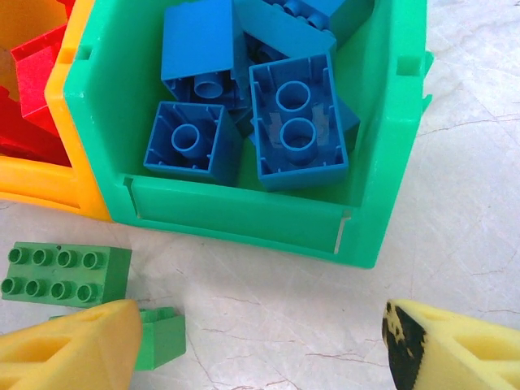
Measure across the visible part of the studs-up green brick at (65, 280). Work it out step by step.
True span ≈ 3.1 cm
Edges: (63, 305), (68, 244)
Apparent span = √((68 - 63)² + (305 - 244)²) = 61 px
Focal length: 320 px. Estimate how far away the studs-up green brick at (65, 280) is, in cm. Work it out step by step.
Depth = focal length · true span / apparent span = 320 · 3.1 / 61 = 16.3 cm
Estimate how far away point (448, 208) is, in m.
0.152
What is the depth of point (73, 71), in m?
0.117
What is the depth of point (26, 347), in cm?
6.9
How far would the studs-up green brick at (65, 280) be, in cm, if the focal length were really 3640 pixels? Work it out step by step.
Depth = focal length · true span / apparent span = 3640 · 3.1 / 61 = 185.0 cm
